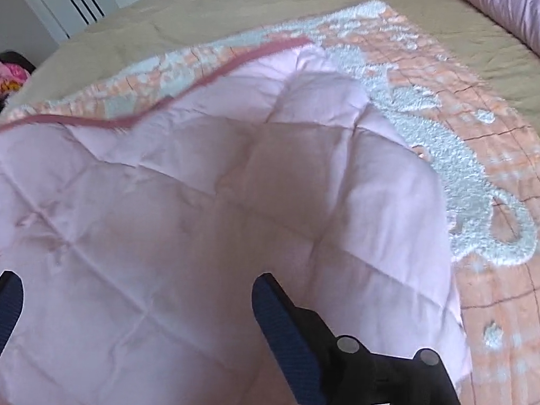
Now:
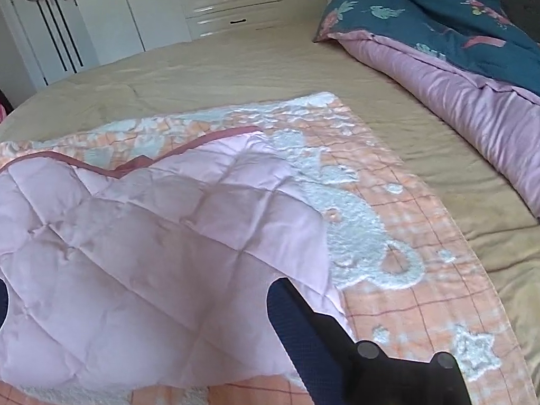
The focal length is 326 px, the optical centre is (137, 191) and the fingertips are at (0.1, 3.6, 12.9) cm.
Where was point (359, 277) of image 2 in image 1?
[466, 248]
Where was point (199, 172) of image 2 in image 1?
[237, 109]
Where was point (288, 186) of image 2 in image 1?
[373, 120]
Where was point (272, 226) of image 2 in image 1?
[363, 193]
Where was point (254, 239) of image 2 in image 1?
[338, 219]
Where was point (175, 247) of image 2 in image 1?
[210, 236]
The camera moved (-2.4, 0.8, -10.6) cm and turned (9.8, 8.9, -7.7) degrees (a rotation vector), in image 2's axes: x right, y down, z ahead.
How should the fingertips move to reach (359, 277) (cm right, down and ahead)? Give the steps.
Same point in image 1: (466, 248)
Lens distortion: too large to triangulate
Depth: about 26.5 cm
Right of the camera: about 22.5 cm
Down from the camera: about 8.7 cm
Offset = (right, down, depth) - fingertips = (22.5, 8.7, 26.5) - (0.1, 3.6, 12.9) = (22.4, 5.1, 13.6) cm
Is that point where the fingertips would close? no
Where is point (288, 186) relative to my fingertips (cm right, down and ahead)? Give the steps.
Same point in image 1: (373, 120)
Lens distortion: too large to triangulate
Depth: about 28.4 cm
Right of the camera: about 14.2 cm
Down from the camera: about -0.5 cm
Offset = (right, down, depth) - fingertips = (14.2, -0.5, 28.4) - (0.1, 3.6, 12.9) = (14.1, -4.1, 15.5) cm
Is that point where the fingertips would close? no
